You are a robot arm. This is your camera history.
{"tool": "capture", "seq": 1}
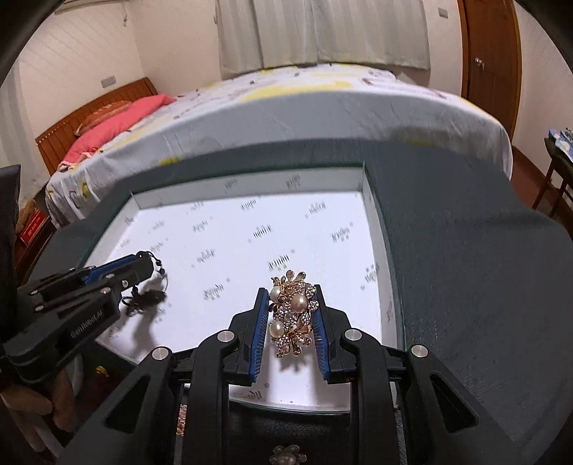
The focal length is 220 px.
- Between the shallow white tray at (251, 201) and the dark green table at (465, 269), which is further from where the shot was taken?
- the shallow white tray
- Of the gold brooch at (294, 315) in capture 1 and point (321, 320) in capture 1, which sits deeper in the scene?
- the gold brooch at (294, 315) in capture 1
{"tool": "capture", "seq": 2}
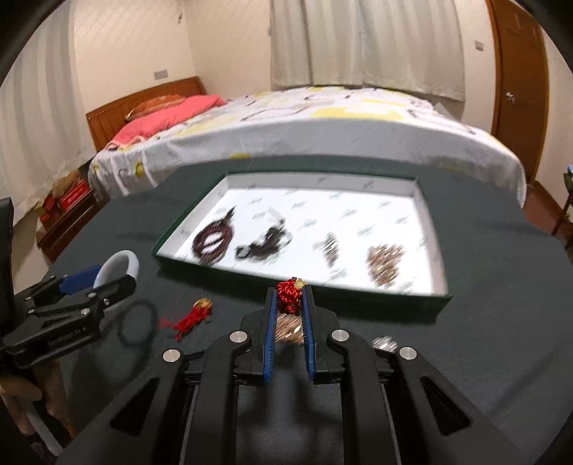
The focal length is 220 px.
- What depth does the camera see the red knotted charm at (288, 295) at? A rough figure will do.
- 0.12 meters
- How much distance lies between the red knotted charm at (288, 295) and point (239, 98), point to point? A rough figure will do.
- 2.19 meters
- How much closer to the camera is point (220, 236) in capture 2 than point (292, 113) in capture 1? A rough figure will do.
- 0.09 meters
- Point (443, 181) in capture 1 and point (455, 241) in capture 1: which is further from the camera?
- point (443, 181) in capture 1
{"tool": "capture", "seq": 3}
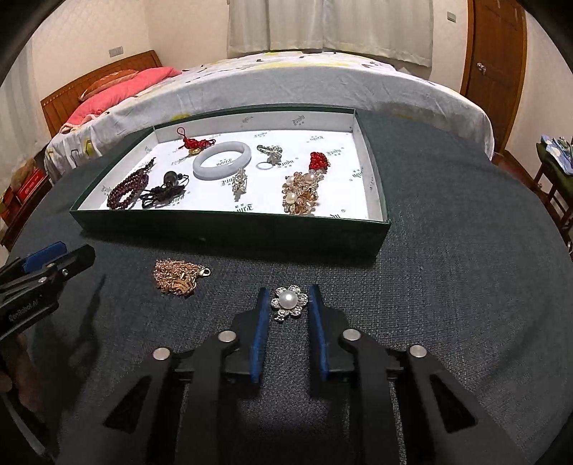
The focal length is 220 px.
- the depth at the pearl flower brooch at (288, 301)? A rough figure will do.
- 0.12 meters
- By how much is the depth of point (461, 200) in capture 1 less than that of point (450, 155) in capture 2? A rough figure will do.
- 0.19 meters
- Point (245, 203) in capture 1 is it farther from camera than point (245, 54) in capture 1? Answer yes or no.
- no
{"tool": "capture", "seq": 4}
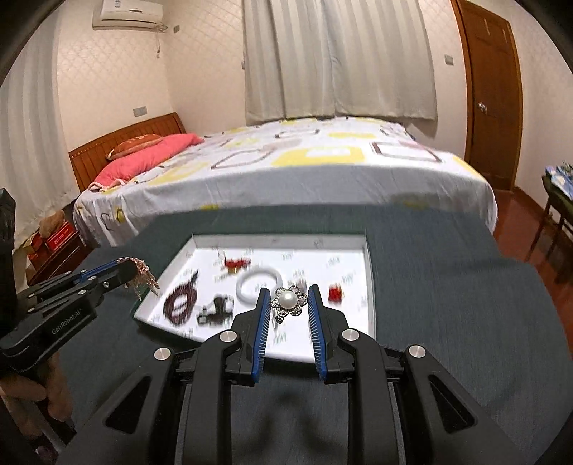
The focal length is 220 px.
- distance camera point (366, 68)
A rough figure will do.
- 1.25 meters
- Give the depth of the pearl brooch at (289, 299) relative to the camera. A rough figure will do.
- 0.12 meters
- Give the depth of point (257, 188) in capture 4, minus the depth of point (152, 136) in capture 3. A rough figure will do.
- 0.29 meters
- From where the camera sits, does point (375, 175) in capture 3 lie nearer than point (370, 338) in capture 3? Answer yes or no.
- no
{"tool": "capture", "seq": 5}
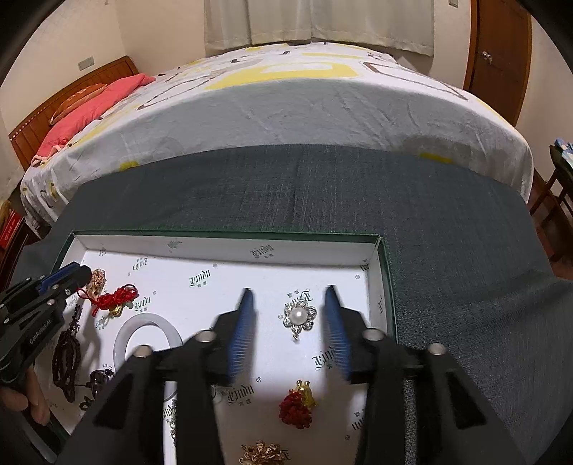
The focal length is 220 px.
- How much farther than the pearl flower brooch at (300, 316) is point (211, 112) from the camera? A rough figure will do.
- 0.15 meters
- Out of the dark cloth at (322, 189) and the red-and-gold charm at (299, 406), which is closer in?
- the red-and-gold charm
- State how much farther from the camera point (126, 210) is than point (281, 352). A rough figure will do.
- 0.13 meters
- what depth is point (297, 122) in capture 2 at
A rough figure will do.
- 0.51 meters
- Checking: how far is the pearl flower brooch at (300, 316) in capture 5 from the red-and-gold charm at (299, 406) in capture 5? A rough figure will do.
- 0.06 meters
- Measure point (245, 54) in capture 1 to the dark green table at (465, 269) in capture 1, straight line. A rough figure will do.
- 1.92 meters
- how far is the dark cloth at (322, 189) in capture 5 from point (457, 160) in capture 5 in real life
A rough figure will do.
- 0.25 meters
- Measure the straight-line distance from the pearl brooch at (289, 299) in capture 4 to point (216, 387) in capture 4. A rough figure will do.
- 0.08 meters
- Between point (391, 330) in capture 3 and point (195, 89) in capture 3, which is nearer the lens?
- point (391, 330) in capture 3
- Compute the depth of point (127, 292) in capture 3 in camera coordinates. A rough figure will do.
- 0.13 meters
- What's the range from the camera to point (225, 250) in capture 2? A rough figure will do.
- 0.27 meters
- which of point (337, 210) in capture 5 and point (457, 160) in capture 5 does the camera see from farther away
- point (457, 160) in capture 5
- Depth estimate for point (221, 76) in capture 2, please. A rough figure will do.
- 1.67 meters
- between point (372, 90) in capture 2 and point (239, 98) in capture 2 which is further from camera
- point (239, 98) in capture 2
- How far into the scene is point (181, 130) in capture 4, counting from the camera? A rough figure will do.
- 1.94 meters
